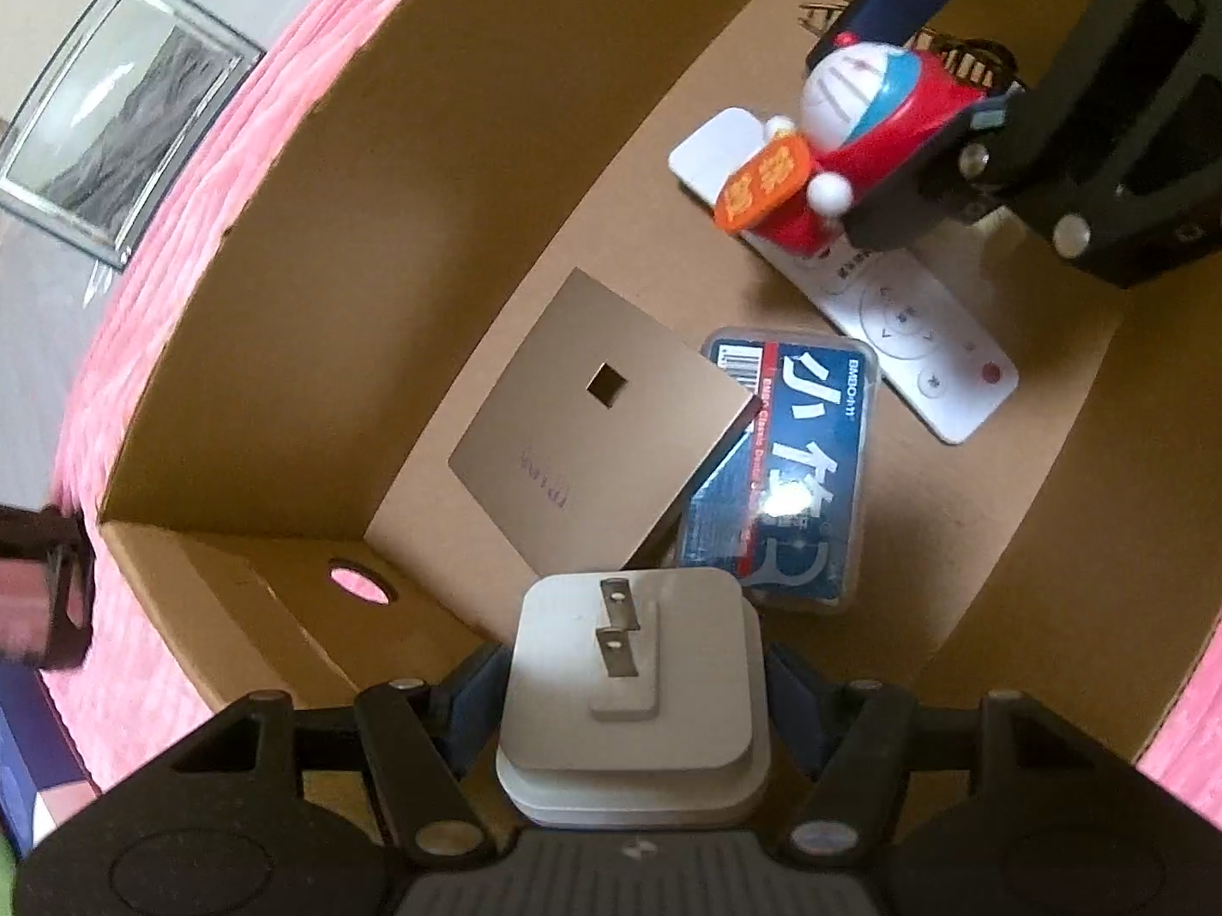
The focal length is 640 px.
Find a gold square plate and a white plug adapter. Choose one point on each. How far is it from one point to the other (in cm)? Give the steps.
Gold square plate: at (603, 418), depth ≈ 19.8 cm
White plug adapter: at (629, 692), depth ≈ 12.7 cm
Offset in the image plane ≈ 6.5 cm
Depth offset = 19.8 - 12.7 = 7.1 cm
Straight-line distance = √(offset in the image plane² + depth offset²) = √(6.5² + 7.1²) = 9.6 cm
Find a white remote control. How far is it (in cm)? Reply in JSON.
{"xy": [911, 333], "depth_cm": 19.1}
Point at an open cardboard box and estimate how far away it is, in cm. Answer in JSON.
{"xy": [252, 239], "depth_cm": 12.9}
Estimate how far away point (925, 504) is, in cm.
19.5
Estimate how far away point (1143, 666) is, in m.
0.079
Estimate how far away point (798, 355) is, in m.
0.184
